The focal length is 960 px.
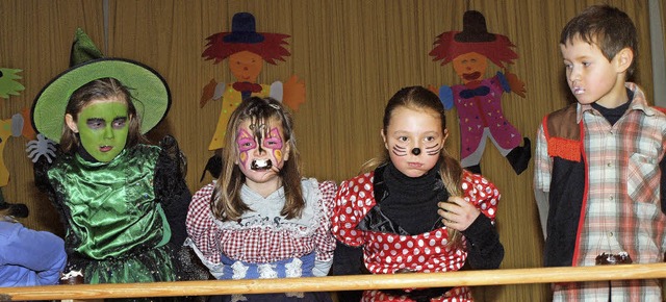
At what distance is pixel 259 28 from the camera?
210 inches

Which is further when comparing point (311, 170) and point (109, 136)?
point (311, 170)

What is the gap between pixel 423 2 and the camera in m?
5.29

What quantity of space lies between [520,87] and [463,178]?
2529mm

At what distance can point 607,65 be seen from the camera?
2.81m

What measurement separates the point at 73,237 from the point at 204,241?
411 mm

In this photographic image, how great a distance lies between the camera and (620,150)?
2.79 metres

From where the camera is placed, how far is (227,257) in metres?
2.93

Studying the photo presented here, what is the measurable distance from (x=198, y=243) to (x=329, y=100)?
2.37m

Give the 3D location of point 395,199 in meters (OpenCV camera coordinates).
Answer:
(0.18, 0.14, 2.83)

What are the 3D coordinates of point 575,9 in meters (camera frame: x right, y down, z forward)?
(1.33, -0.77, 5.28)

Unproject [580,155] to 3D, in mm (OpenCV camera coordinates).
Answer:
(725, 14, 2830)

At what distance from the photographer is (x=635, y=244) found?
2732 mm

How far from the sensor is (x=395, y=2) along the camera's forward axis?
5.29 m

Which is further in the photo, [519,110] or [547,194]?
[519,110]

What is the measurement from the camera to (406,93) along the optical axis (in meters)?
2.86

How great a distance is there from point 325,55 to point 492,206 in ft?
8.46

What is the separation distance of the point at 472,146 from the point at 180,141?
1604 millimetres

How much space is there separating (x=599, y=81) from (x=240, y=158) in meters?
1.09

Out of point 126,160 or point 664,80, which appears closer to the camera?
point 126,160

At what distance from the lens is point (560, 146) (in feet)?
9.43
